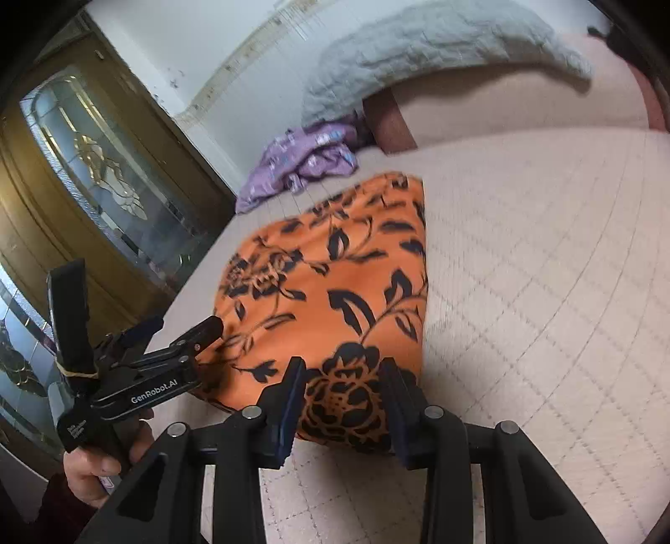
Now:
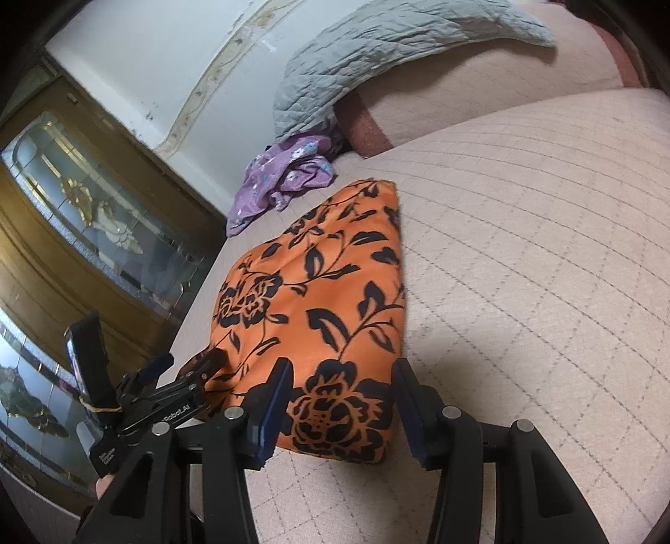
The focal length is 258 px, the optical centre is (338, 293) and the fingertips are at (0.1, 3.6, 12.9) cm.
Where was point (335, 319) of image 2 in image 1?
[359, 301]
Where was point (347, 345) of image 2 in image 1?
[371, 329]
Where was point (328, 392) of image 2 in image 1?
[348, 375]
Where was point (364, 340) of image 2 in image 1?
[389, 325]
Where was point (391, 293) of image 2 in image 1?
[418, 284]
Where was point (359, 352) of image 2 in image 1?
[383, 337]
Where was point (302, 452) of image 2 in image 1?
[309, 437]
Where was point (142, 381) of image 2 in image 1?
[125, 342]
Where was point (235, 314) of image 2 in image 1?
[245, 285]
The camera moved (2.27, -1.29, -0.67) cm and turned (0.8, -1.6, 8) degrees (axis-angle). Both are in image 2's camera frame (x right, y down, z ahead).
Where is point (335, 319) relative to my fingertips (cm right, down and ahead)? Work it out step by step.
In image 1: (359, 301)
Lens distortion: small
Without the rotation = (359, 301) rotated by (-0.8, 1.6, -8) degrees = (367, 301)
Disparity in x = 367 - 335 = 32 px
Pixels from centre = 367 - 338 = 29 px
Depth = (focal length * move right - pixels from centre * move ahead) / disparity = (258 * 2.27 - 29 * (-0.67)) / 32 = (585.66 - (-19.43)) / 32 = 605.09 / 32 = 18.9 cm
Right of the camera = (x - centre x) * depth / focal length = (335 - 338) * 18.9 / 258 = -0.2 cm
Down from the camera = (y - centre y) * depth / focal length = (319 - 293) * 18.9 / 258 = 1.9 cm
Offset = (right, down, depth) - fingertips = (-0.2, 1.9, 18.9) - (0.1, 3.6, 12.9) = (-0.3, -1.7, 6.0) cm
Would the fingertips close on that exact spot? no
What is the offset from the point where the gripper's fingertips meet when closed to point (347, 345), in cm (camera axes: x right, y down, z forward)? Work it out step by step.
In image 1: (371, 329)
Lens distortion: small
Without the rotation = (371, 329) rotated by (-0.8, 1.6, -8) degrees = (383, 327)
Disparity in x = 383 - 347 = 36 px
Pixels from centre = 383 - 338 = 45 px
Depth = (focal length * move right - pixels from centre * move ahead) / disparity = (258 * 2.27 - 45 * (-0.67)) / 36 = (585.66 - (-30.15)) / 36 = 615.81 / 36 = 17.1 cm
Right of the camera = (x - centre x) * depth / focal length = (347 - 338) * 17.1 / 258 = 0.6 cm
Down from the camera = (y - centre y) * depth / focal length = (345 - 293) * 17.1 / 258 = 3.4 cm
Offset = (right, down, depth) - fingertips = (0.6, 3.4, 17.1) - (0.1, 3.6, 12.9) = (0.5, -0.2, 4.2) cm
Would the fingertips close on that exact spot? no
